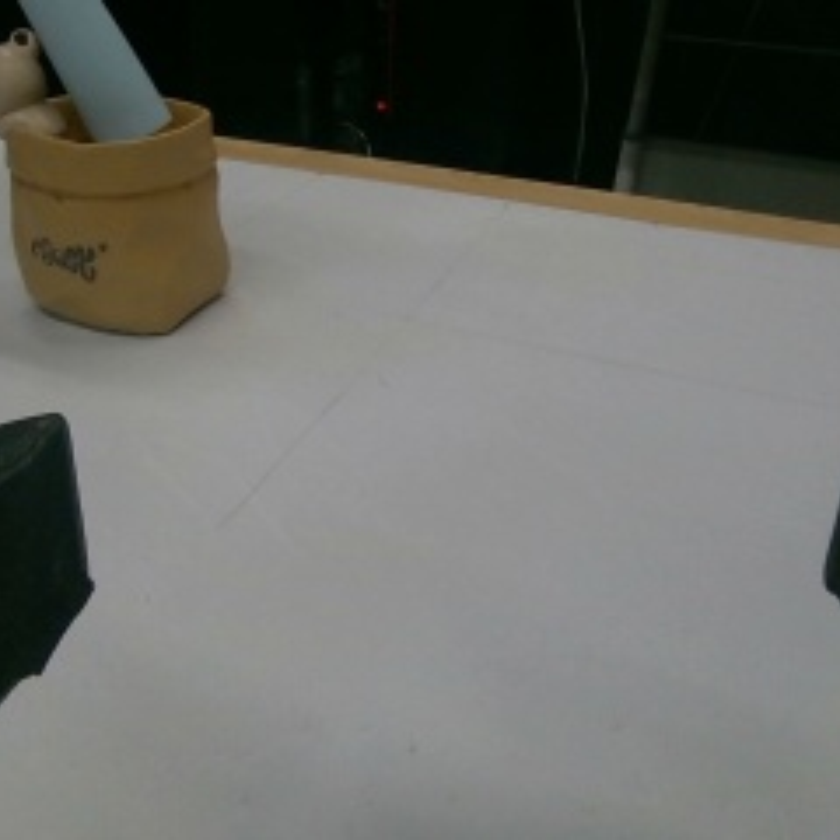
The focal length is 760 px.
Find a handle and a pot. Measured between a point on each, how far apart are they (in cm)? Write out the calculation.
Handle: at (96, 68), depth ≈ 27.3 cm
Pot: at (113, 218), depth ≈ 27.3 cm
Difference in the image plane ≈ 5.5 cm
Depth difference = 27.3 − 27.3 = 0.0 cm
Total distance = √(difference in the image plane² + depth difference²) = √(5.5² + 0.0²) = 5.5 cm
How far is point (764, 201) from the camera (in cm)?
154.0
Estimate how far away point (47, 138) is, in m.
0.262
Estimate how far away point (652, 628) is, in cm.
18.6
